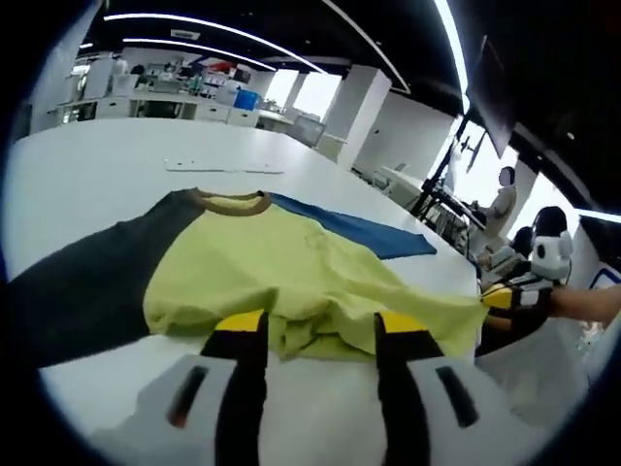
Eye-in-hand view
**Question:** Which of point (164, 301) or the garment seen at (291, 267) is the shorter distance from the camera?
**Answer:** point (164, 301)

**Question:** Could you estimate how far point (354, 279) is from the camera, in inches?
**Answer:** approx. 9.5 in

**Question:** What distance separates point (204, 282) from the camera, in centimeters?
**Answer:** approx. 16.3 cm

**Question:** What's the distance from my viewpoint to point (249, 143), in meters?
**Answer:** approx. 0.663 m

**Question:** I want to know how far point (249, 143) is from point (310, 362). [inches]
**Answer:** approx. 27.9 in

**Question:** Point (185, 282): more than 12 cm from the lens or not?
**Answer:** yes

